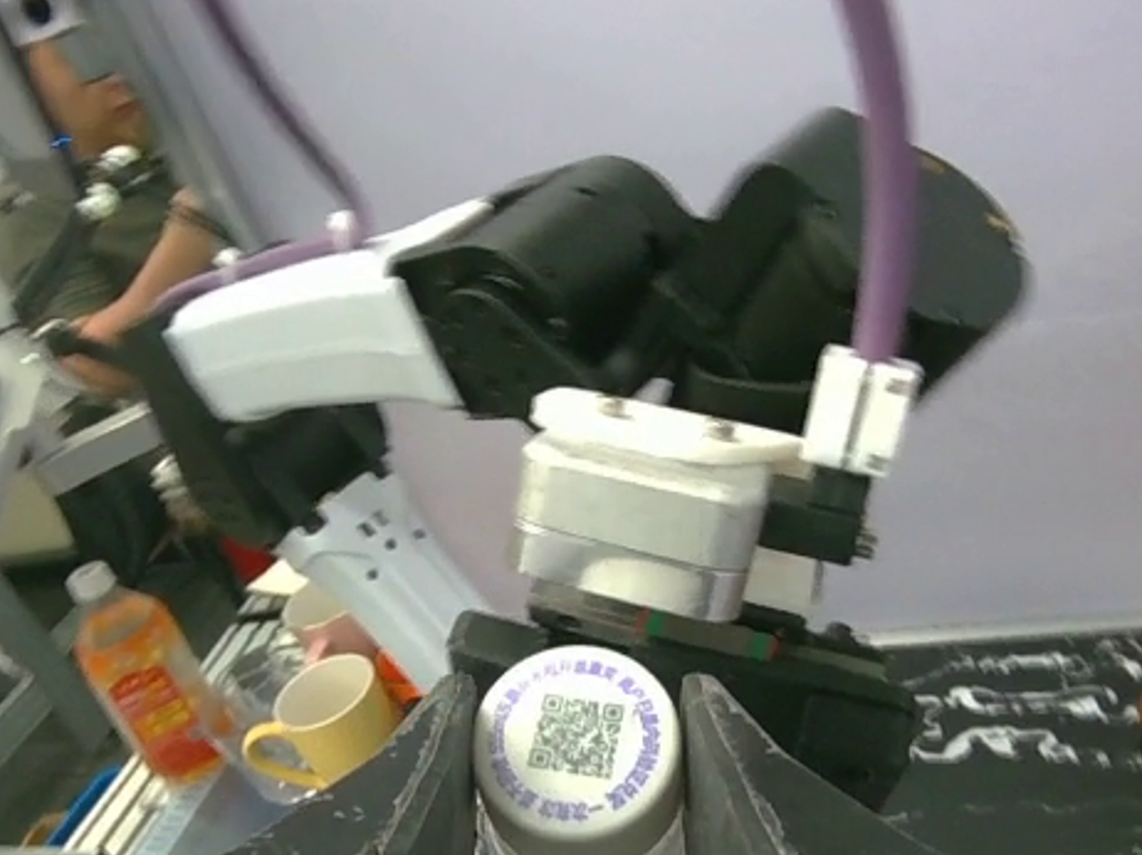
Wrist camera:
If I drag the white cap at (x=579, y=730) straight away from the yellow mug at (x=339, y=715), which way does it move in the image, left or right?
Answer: right
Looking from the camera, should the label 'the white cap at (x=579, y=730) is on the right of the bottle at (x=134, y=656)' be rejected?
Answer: no
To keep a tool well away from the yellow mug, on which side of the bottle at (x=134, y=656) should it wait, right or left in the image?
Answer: left
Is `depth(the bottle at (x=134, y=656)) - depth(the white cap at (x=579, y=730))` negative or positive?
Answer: positive
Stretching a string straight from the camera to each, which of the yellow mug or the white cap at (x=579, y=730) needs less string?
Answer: the white cap
